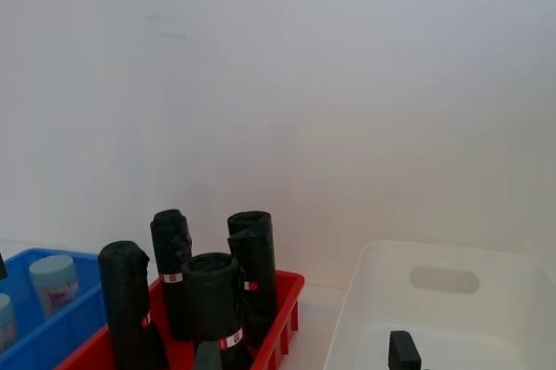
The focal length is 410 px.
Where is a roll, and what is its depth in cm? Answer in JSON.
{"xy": [251, 231], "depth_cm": 42.8}
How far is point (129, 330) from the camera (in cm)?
38.3
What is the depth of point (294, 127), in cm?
54.2
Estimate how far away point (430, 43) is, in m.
0.455
